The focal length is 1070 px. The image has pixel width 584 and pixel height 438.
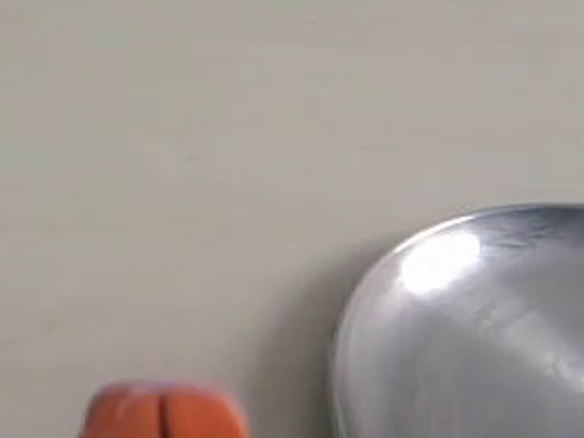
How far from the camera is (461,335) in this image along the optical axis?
1.348 feet

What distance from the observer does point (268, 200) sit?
46.4 centimetres

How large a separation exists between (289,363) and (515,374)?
82mm

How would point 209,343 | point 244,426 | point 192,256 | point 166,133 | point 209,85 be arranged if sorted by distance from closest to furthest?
point 244,426 < point 209,343 < point 192,256 < point 166,133 < point 209,85

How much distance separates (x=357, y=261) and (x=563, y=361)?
0.086 metres

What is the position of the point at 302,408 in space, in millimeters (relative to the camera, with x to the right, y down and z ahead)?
(3, 65, 370)

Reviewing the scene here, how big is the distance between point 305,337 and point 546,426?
0.087 meters

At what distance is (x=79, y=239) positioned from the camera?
42.2 cm

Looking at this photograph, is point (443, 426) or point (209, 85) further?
point (209, 85)

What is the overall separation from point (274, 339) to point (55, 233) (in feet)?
0.328

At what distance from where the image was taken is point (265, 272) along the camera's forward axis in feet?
1.395

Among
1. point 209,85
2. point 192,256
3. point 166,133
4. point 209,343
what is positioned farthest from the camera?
point 209,85

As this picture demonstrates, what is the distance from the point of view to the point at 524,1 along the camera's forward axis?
678 mm

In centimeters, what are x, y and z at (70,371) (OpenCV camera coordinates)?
(-7.6, 5.3, 36.4)

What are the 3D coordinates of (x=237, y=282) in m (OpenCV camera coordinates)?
(-0.021, 0.025, 0.417)

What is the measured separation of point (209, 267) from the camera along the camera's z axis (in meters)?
0.422

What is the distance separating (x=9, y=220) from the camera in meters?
0.425

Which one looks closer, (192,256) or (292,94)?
(192,256)

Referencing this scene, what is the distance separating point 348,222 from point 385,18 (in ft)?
0.679

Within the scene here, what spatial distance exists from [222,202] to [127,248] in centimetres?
5.4

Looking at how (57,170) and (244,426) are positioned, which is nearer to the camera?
(244,426)

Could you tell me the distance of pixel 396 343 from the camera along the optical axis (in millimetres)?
397

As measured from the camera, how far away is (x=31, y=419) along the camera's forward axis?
1.130 ft
